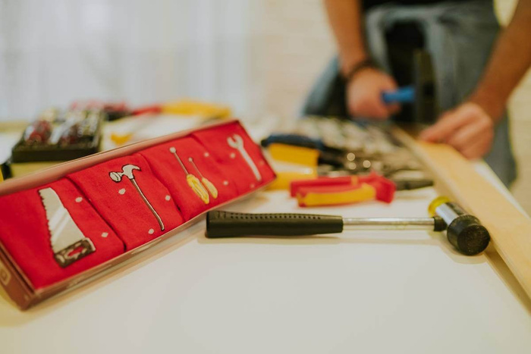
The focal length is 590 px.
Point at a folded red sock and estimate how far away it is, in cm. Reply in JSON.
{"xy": [129, 199], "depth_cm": 55.7}
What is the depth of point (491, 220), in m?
0.600
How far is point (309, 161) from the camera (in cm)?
79.9
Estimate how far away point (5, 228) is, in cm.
48.3
